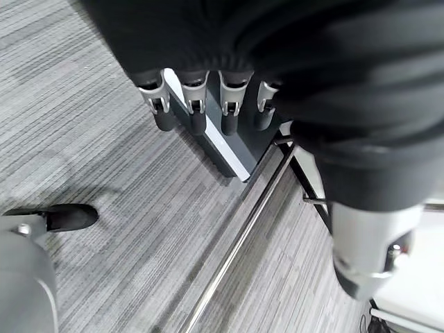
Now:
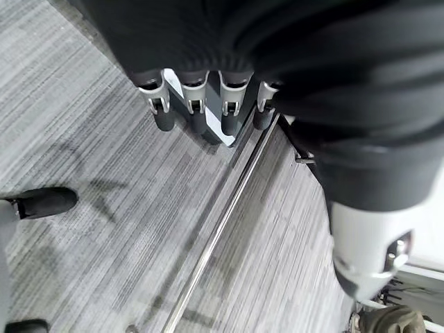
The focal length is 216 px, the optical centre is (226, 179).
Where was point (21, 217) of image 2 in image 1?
[47, 230]
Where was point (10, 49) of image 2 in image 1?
[65, 79]
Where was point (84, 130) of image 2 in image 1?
[114, 154]
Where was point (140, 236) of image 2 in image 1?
[148, 260]
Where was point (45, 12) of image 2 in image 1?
[99, 51]
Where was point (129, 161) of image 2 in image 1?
[149, 186]
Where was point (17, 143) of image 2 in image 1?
[55, 160]
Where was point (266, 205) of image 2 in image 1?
[271, 242]
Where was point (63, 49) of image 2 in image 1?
[110, 84]
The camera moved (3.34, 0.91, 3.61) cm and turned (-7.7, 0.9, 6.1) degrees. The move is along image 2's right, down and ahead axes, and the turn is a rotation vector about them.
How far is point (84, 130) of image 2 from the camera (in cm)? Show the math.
Match in image 1: (114, 154)
Lens distortion: small
With the camera's turn undone = (114, 154) rotated by (7.7, -0.9, -6.1) degrees = (104, 136)
Parallax in x = 104 − 84 = 20 px
Pixels from centre = 104 − 226 = -122 px
Depth = (focal length × move right − pixels from centre × move ahead) / parallax = (216 × 3.34 − (-122) × 3.61) / 20 = (721.44 − (-440.42)) / 20 = 1161.86 / 20 = 58.1 cm
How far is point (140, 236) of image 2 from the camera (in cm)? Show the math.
Match in image 1: (148, 260)
Lens distortion: small
With the camera's turn undone = (148, 260) rotated by (7.7, -0.9, -6.1) degrees = (155, 236)
Parallax in x = 155 − 140 = 15 px
Pixels from centre = 155 − 226 = -71 px
Depth = (focal length × move right − pixels from centre × move ahead) / parallax = (216 × 3.34 − (-71) × 3.61) / 15 = (721.44 − (-256.31)) / 15 = 977.75 / 15 = 65.2 cm
